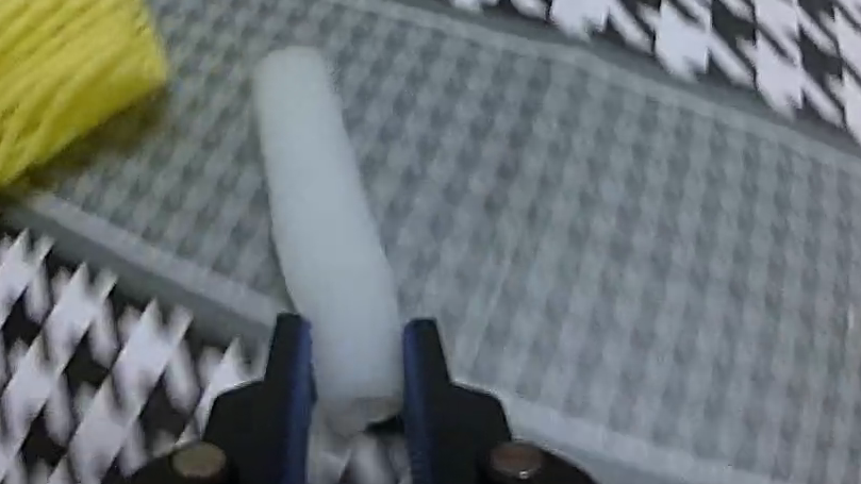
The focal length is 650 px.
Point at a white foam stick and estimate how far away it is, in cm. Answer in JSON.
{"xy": [338, 278], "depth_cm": 14.1}
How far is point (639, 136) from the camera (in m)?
0.173
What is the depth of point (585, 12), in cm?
20.0
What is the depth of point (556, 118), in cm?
17.7
